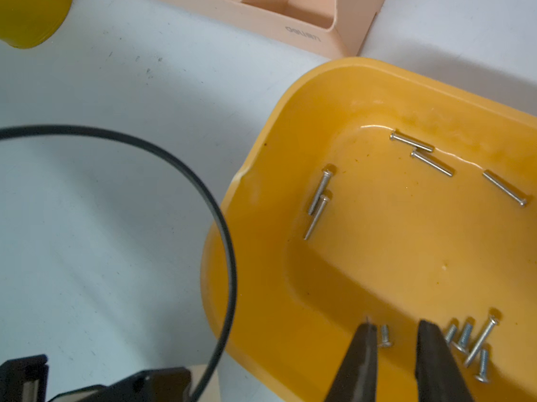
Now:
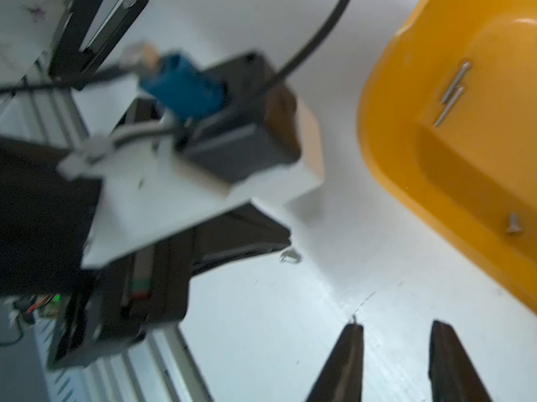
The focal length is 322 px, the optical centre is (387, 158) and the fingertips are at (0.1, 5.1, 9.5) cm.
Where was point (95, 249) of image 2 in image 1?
out of view
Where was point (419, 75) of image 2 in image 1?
[276, 198]
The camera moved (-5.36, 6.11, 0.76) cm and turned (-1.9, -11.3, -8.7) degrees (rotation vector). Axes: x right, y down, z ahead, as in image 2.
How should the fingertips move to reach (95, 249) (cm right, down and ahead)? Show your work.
Match in image 1: out of view, so can't triangulate
Estimated depth: about 12.2 cm
Right of the camera: about -11.1 cm
Down from the camera: about 3.2 cm
Offset = (right, down, depth) - fingertips = (-11.1, 3.2, 12.2) - (0.1, 5.1, 9.5) = (-11.2, -1.9, 2.7) cm
Would the fingertips close on that exact spot? no
